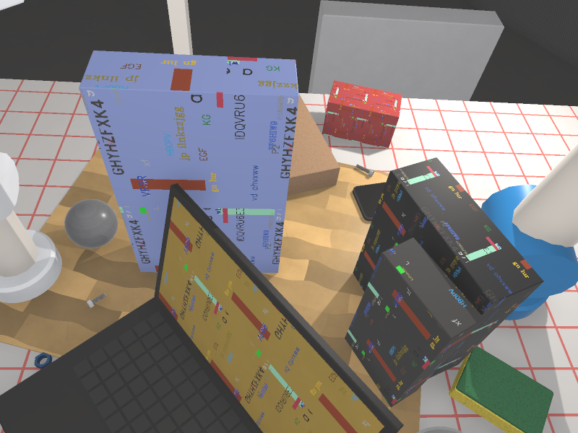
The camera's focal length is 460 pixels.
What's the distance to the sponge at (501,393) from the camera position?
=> 20.8 inches
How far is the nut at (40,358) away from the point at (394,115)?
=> 24.1 inches
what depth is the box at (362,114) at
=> 30.2 inches
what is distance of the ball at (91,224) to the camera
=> 23.2 inches
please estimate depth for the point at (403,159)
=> 31.5 inches
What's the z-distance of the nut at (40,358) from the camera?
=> 21.2 inches
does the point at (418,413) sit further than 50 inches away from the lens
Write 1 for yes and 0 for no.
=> 0
